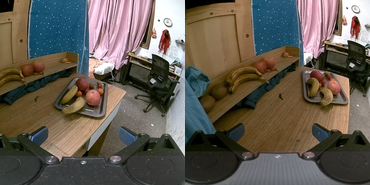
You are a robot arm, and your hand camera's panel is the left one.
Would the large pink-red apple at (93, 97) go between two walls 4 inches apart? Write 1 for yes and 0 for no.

1

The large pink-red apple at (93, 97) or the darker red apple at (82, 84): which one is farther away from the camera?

The darker red apple

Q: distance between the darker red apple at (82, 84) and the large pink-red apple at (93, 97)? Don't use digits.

Four inches

